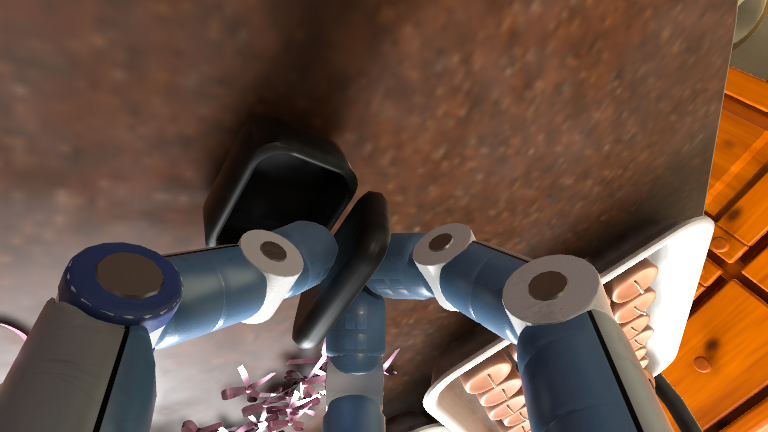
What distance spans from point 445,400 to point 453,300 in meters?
0.22

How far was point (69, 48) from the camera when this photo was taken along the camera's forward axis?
107mm

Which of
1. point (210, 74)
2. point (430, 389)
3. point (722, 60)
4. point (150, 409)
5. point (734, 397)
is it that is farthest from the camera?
point (734, 397)

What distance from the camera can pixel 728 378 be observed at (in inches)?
33.11

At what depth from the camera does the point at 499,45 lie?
0.15 m

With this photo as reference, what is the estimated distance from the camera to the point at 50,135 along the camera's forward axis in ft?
0.39

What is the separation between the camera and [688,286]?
12.76 inches

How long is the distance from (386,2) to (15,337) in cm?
16.7

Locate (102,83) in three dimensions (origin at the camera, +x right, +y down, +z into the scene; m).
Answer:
(-0.073, -0.034, 0.114)

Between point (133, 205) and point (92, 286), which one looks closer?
point (92, 286)

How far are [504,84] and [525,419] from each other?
298 millimetres

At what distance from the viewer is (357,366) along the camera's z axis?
12.5 cm

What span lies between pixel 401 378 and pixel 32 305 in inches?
8.09

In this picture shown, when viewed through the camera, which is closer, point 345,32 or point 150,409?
point 150,409

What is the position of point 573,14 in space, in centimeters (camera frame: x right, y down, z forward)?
(6.8, -7.3, 15.9)

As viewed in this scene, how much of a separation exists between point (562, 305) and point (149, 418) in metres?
0.07

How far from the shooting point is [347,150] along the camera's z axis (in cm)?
15.8

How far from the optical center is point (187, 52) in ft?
0.39

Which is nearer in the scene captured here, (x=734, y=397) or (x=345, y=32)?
(x=345, y=32)

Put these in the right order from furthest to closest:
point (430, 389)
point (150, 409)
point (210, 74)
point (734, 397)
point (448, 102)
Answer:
point (734, 397) > point (430, 389) > point (448, 102) > point (210, 74) > point (150, 409)

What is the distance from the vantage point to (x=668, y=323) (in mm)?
384

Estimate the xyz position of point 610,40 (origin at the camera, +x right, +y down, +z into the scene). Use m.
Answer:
(0.089, -0.069, 0.174)

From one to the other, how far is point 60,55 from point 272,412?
0.20 meters
